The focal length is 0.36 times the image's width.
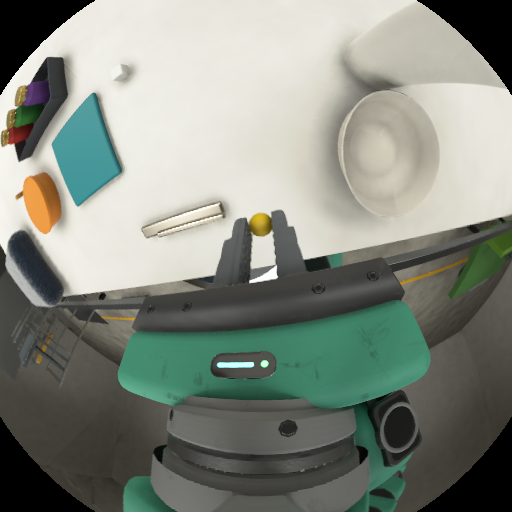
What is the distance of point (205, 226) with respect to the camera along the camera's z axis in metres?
0.315

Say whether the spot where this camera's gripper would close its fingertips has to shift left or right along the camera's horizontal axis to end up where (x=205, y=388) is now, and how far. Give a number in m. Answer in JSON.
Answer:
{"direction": "left", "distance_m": 0.018}

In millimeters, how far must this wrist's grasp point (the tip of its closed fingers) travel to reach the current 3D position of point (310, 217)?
177

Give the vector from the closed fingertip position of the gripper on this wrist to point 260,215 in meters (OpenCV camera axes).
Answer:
(-0.001, -0.005, -0.010)

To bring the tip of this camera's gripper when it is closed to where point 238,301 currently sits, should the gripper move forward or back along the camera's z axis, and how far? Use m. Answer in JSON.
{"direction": "back", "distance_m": 0.087}

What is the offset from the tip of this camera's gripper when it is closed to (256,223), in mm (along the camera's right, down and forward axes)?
(-4, 2, -12)

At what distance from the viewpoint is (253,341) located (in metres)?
0.049

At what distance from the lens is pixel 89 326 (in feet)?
9.214

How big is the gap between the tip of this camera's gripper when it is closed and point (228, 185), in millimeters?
152

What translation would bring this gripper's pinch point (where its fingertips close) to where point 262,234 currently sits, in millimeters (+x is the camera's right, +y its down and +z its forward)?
(1, 10, -8)

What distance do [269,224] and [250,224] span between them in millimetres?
15

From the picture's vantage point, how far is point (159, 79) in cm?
15.1

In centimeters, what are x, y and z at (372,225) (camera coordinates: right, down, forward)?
(22.5, -5.9, 29.9)

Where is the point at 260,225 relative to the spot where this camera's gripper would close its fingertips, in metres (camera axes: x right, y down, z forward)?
(-0.001, 0.003, -0.013)

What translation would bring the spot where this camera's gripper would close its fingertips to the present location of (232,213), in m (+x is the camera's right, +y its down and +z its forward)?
(-0.044, -0.045, 0.148)

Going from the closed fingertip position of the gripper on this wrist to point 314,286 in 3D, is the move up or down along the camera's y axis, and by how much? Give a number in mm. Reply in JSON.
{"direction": "down", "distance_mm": 37}

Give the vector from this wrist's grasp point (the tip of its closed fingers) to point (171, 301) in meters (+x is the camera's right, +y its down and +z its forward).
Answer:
(-0.041, 0.046, -0.079)

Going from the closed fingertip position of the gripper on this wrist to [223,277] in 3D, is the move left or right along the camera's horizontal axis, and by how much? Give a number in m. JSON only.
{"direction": "left", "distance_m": 0.022}

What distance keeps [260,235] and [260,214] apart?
0.66 inches
